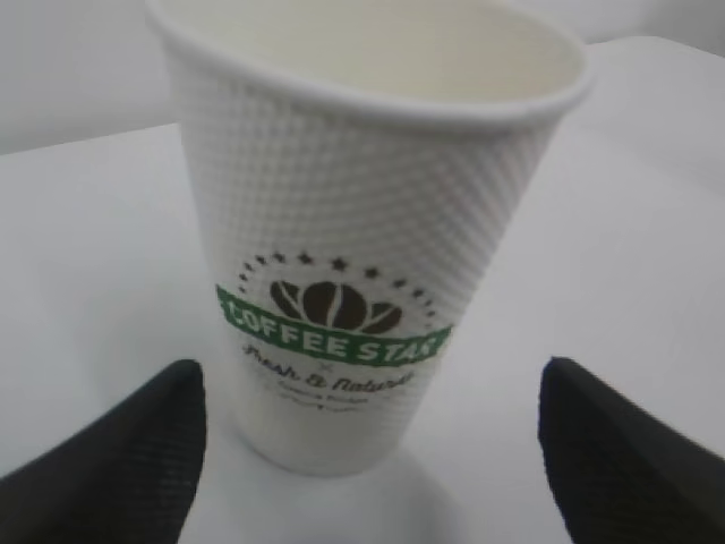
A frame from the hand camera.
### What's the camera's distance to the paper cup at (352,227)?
About 9.1 cm.

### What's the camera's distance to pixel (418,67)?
About 14.7 cm.

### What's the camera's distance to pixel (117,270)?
About 21.8 cm.

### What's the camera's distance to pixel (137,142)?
About 30.2 cm.

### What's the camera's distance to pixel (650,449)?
About 8.0 cm.

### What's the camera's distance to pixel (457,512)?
About 15.5 cm.

